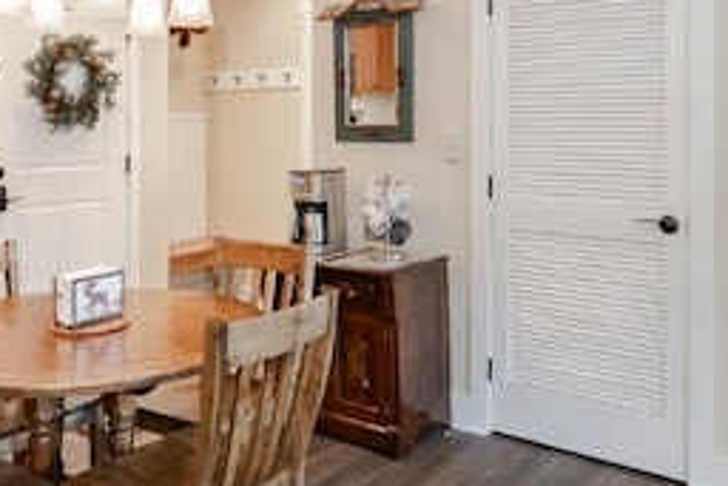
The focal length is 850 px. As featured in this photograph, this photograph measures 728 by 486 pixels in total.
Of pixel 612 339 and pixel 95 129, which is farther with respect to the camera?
pixel 95 129

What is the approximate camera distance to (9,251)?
9.27ft

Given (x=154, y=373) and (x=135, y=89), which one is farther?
(x=135, y=89)

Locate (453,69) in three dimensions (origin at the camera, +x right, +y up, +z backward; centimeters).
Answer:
(38, 75, -361)

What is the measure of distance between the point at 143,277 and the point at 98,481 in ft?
10.2

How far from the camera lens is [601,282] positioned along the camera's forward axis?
11.1 ft

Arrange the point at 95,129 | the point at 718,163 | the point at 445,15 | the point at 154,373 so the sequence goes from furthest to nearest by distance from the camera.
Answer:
the point at 95,129
the point at 445,15
the point at 718,163
the point at 154,373

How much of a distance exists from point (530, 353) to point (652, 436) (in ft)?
1.79

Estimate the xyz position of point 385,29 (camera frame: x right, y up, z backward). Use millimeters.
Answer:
(90, 955, -3705)

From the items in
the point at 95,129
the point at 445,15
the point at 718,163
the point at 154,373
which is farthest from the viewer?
the point at 95,129

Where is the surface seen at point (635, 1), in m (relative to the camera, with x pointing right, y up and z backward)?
(0.99, 0.90, -3.12)

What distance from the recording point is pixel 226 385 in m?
1.75

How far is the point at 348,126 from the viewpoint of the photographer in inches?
154

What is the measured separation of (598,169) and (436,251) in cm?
80

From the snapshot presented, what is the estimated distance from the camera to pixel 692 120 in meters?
3.06

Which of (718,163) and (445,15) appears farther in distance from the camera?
(445,15)

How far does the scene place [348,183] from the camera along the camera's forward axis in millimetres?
3970

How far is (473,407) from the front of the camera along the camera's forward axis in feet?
12.3

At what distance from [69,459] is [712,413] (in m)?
2.42

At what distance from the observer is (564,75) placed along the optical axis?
3335 millimetres

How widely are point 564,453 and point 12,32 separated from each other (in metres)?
3.29

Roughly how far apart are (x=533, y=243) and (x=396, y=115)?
823 millimetres

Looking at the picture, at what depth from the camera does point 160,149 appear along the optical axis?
5.11 m
